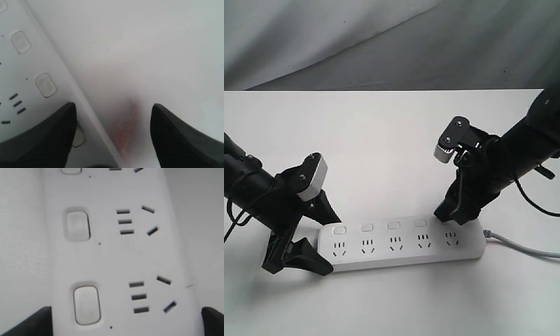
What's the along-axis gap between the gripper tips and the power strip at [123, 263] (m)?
0.007 metres.
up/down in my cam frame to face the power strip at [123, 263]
Up.
